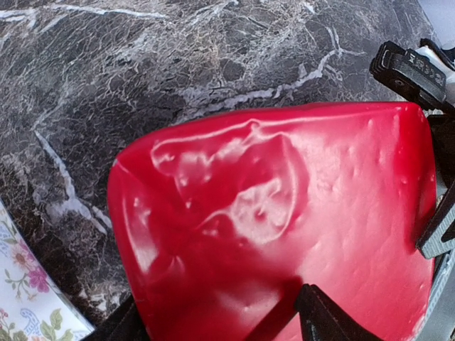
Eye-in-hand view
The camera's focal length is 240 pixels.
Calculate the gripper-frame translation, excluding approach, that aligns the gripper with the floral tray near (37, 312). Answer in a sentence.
Move 4.4 inches left and 1.2 inches down to align with the floral tray near (37, 312).
